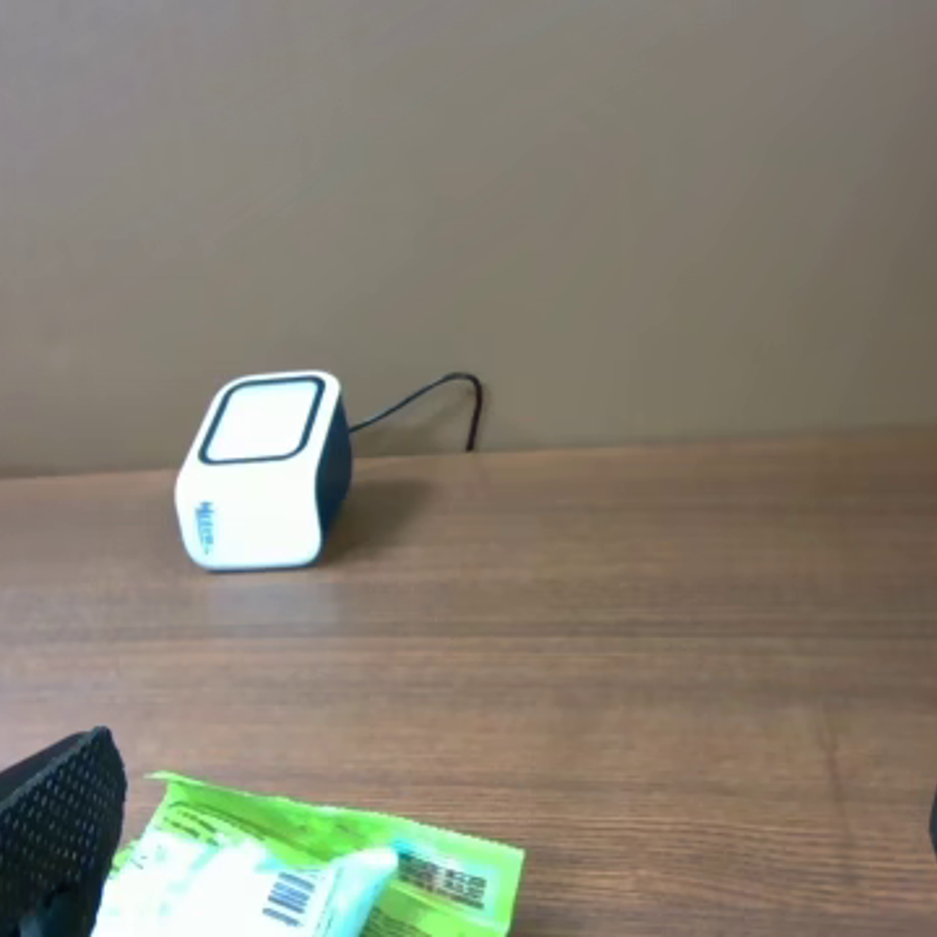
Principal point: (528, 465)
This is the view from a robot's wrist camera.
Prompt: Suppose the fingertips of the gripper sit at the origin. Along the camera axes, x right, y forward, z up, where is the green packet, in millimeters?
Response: (-26, 170, -102)

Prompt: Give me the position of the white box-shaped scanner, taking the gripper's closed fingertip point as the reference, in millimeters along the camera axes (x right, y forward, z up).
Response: (-156, 409, 35)

